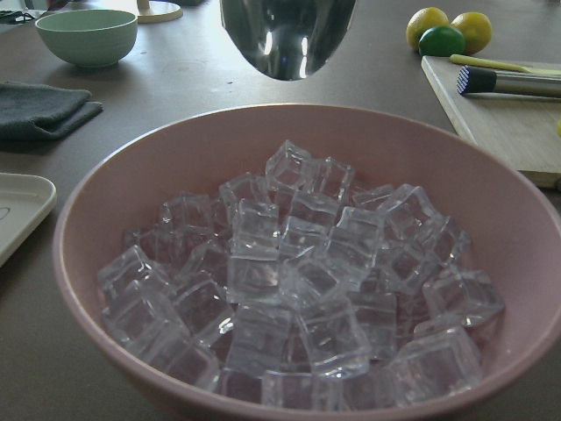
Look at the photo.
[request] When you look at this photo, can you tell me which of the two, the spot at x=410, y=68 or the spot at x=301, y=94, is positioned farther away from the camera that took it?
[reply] the spot at x=410, y=68
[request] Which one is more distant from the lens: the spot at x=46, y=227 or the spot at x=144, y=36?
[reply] the spot at x=144, y=36
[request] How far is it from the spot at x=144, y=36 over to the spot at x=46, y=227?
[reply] 52.5 centimetres
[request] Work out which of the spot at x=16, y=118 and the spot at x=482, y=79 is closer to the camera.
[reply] the spot at x=16, y=118
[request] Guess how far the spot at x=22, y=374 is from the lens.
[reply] 20.9 centimetres
